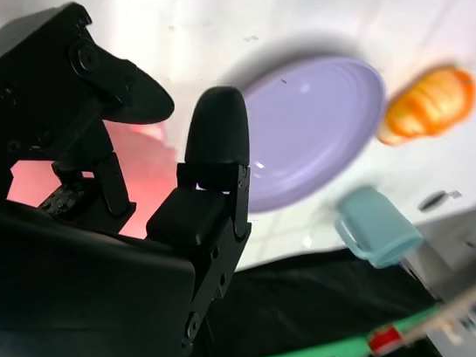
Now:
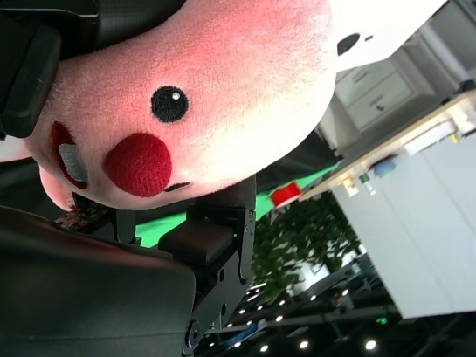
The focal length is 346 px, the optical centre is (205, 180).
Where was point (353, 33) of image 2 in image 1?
[436, 191]
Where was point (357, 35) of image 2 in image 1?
[441, 193]
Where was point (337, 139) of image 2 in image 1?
[426, 277]
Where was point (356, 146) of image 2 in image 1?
[451, 285]
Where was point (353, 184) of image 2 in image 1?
[454, 329]
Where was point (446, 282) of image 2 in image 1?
out of view
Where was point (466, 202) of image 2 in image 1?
out of view
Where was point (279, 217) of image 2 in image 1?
out of view
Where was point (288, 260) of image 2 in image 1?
out of view
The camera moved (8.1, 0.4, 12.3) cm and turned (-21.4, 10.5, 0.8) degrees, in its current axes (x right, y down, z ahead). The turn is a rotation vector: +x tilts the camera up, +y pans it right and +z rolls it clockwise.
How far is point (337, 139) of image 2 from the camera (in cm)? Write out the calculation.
Match in image 1: (426, 277)
Lens distortion: small
Without the rotation = (426, 277) rotated by (21.4, -10.5, -0.8) degrees = (340, 140)
Parallax in x = 340 - 337 = 3 px, too small to triangulate
Depth ≈ 222.4 cm
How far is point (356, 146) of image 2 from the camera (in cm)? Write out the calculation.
Match in image 1: (451, 285)
Lens distortion: small
Without the rotation = (451, 285) rotated by (21.4, -10.5, -0.8) degrees = (359, 146)
Parallax in x = 359 - 356 = 3 px, too small to triangulate
Depth ≈ 216.6 cm
